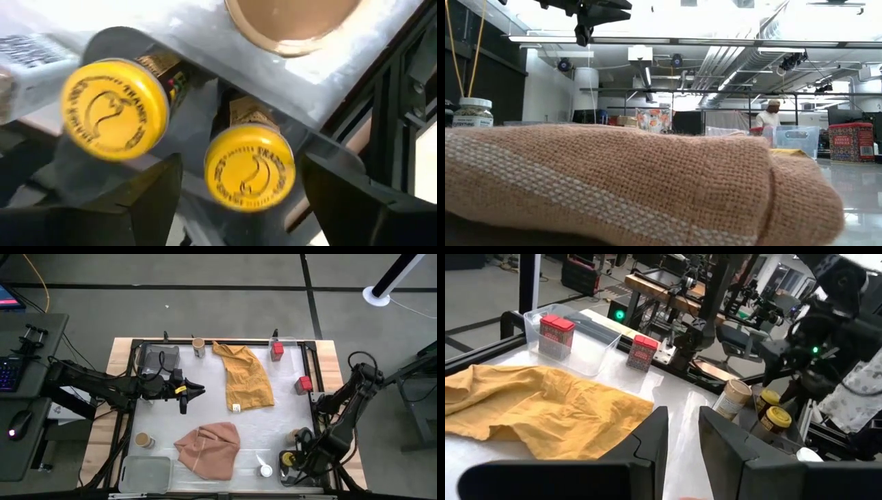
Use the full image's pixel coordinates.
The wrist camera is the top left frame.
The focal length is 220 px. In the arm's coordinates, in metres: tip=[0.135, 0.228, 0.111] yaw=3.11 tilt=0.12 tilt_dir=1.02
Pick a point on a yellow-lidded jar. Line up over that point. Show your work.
Yellow-lidded jar: at (249, 165)
Going straight down, the gripper lands at: (243, 157)
Offset right in the image ≈ 0.003 m
Offset up in the image ≈ -0.005 m
Image right, in the arm's axes = (cos(yaw), sin(yaw)) = (cos(3.11), sin(3.11)) = (-1.000, 0.032)
Image up, in the arm's axes = (-sin(yaw), cos(yaw)) = (-0.032, -1.000)
Move = offset right × image right + offset up × image up = 0.003 × (-1.000, 0.032) + (-0.005) × (-0.032, -1.000) = (-0.003, 0.005) m
Target = tip + move = (0.135, 0.228) + (-0.003, 0.005) = (0.132, 0.233) m
Distance to move = √((-0.003)² + 0.005²) = 0.006 m
Lined up to begin with (within 0.02 m)? 0.006 < 0.02, so yes
